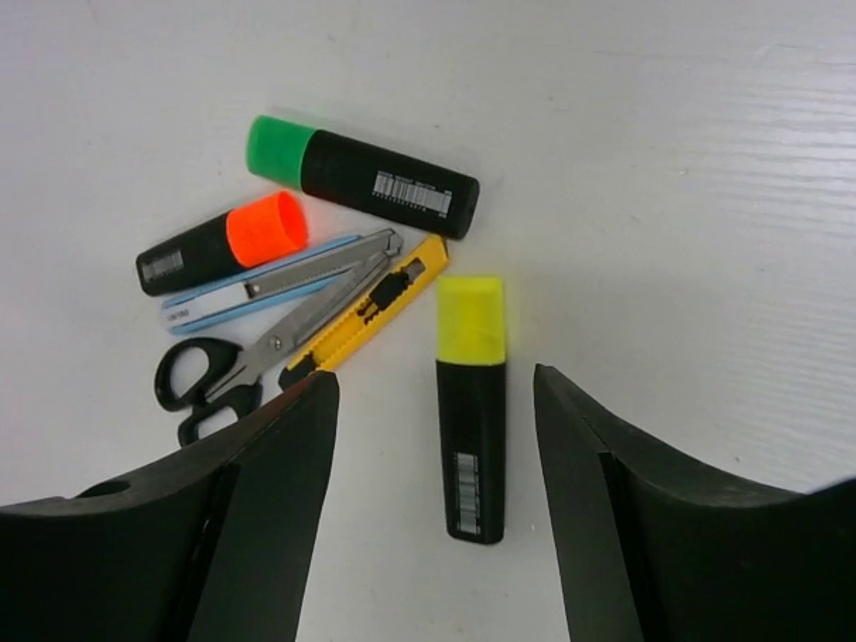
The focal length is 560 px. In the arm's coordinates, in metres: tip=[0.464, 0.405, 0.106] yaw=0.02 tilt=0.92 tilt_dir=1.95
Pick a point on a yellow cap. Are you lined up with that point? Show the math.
Yellow cap: at (472, 304)
Where the gripper would land if it went straight down: (515, 354)
Error right in the image ≈ -0.013 m
Error up in the image ≈ 0.018 m
Image right, in the arm's axes = (cos(yaw), sin(yaw)) = (cos(0.02), sin(0.02)) = (1.000, 0.020)
Image up, in the arm's axes = (-sin(yaw), cos(yaw)) = (-0.020, 1.000)
Move = error right · image right + error up · image up = -0.013 · (1.000, 0.020) + 0.018 · (-0.020, 1.000) = (-0.013, 0.018) m
New position = tip + move = (0.464, 0.405) + (-0.013, 0.018) = (0.451, 0.423) m
Length of the move = √((-0.013)² + 0.018²) = 0.022 m
Lined up (within 0.02 m)? 0.022 ≥ 0.02, so no
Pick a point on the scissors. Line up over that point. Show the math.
Scissors: at (230, 382)
Where the gripper would land if it went straight down: (515, 354)
Error right in the image ≈ -0.145 m
Error up in the image ≈ -0.019 m
Image right, in the arm's axes = (cos(yaw), sin(yaw)) = (cos(0.02), sin(0.02)) = (1.000, 0.020)
Image up, in the arm's axes = (-sin(yaw), cos(yaw)) = (-0.020, 1.000)
Move = error right · image right + error up · image up = -0.145 · (1.000, 0.020) + (-0.019) · (-0.020, 1.000) = (-0.145, -0.022) m
New position = tip + move = (0.464, 0.405) + (-0.145, -0.022) = (0.319, 0.383) m
Length of the move = √((-0.145)² + (-0.022)²) = 0.147 m
Lined up before the move (within 0.02 m)? 0.147 ≥ 0.02, so no
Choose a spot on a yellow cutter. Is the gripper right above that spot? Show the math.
Yellow cutter: at (406, 282)
Where the gripper would land if it went straight down: (515, 354)
Error right in the image ≈ -0.045 m
Error up in the image ≈ 0.027 m
Image right, in the arm's axes = (cos(yaw), sin(yaw)) = (cos(0.02), sin(0.02)) = (1.000, 0.020)
Image up, in the arm's axes = (-sin(yaw), cos(yaw)) = (-0.020, 1.000)
Move = error right · image right + error up · image up = -0.045 · (1.000, 0.020) + 0.027 · (-0.020, 1.000) = (-0.046, 0.026) m
New position = tip + move = (0.464, 0.405) + (-0.046, 0.026) = (0.418, 0.431) m
Length of the move = √((-0.046)² + 0.026²) = 0.053 m
Lined up (within 0.02 m)? 0.053 ≥ 0.02, so no
